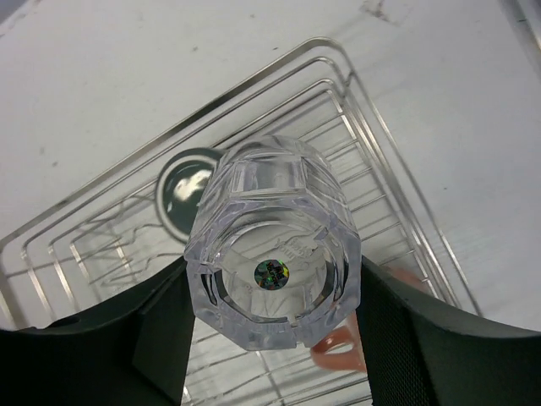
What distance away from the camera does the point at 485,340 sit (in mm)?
51

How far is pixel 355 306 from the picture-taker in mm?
119

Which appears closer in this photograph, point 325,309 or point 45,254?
point 325,309

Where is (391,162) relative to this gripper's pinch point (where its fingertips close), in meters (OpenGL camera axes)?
(0.118, 0.064, -0.188)

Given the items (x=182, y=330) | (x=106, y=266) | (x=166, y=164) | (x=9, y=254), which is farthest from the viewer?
(x=9, y=254)

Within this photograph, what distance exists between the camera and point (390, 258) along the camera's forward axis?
34.4 centimetres

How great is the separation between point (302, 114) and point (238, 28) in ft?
0.397

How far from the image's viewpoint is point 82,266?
44.1cm

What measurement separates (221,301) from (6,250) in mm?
508

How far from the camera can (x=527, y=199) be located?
310mm

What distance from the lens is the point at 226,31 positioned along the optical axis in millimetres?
369

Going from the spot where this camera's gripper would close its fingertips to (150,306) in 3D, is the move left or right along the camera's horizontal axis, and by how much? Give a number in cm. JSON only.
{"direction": "left", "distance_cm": 3.2}

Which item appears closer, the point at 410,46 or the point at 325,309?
the point at 325,309

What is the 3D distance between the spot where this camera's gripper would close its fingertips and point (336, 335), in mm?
195

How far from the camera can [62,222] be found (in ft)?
1.455

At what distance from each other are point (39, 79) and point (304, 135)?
36.5 cm

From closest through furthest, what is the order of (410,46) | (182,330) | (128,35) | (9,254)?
(182,330), (410,46), (128,35), (9,254)

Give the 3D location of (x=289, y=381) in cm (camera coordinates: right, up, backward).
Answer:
(1.4, -20.0, -38.3)

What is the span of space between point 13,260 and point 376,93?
0.530 meters

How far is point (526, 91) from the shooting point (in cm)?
30.4

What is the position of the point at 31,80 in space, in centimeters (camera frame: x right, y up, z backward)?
(-32.7, 17.0, -43.8)

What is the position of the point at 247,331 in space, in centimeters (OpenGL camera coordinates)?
(-1.1, -4.5, -12.1)

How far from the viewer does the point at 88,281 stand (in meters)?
0.440

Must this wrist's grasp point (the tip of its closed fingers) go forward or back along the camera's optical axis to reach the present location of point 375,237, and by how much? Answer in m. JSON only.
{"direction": "forward", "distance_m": 0.197}

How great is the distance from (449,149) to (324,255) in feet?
0.876

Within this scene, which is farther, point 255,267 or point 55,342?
point 255,267

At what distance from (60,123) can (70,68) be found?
0.070 m
